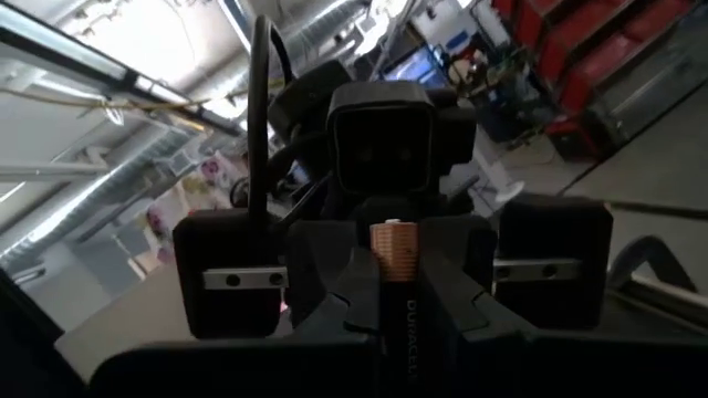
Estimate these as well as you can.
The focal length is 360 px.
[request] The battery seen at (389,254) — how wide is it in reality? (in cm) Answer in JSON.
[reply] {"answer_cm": 1.2}
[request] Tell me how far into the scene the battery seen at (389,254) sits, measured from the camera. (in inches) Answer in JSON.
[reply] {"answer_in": 3.7}
